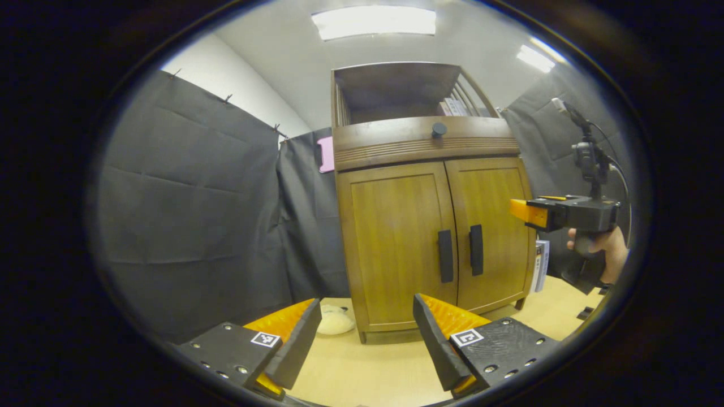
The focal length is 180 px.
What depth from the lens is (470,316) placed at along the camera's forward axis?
0.232 feet

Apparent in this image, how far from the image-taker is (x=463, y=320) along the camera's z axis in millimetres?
69

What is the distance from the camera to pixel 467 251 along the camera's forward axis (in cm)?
25.6

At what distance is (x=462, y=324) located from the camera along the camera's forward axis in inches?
2.61

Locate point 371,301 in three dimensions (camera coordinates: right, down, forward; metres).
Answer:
(0.016, 0.187, 0.276)

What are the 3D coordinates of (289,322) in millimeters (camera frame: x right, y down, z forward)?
(-42, 76, 78)

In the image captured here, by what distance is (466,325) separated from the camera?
0.209 feet

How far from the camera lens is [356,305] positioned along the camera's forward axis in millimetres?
278

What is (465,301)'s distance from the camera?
24.7cm

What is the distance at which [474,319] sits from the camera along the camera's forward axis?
6.7 cm
